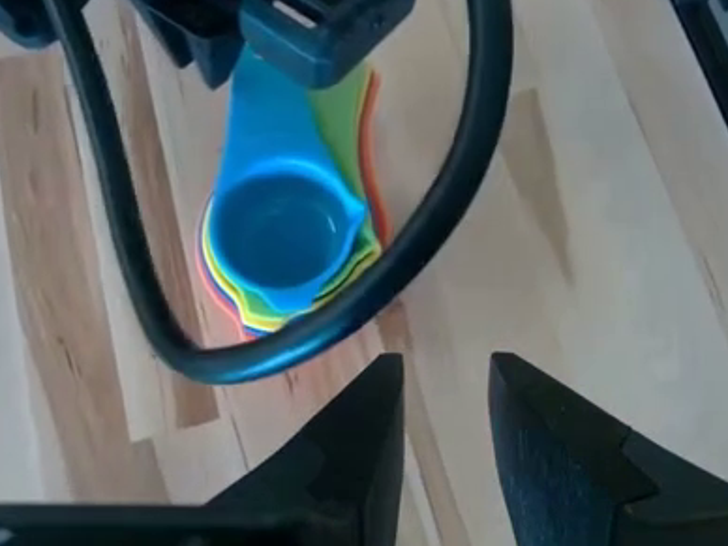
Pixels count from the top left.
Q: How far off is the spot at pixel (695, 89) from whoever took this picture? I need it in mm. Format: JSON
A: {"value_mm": 347}
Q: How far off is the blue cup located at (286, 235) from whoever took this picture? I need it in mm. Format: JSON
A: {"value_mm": 272}
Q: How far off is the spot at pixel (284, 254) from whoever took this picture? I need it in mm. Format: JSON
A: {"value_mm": 267}
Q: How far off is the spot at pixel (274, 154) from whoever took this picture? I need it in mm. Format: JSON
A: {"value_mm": 268}
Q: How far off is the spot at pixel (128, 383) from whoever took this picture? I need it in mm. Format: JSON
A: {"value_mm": 311}
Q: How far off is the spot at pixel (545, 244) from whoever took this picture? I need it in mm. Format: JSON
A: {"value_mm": 325}
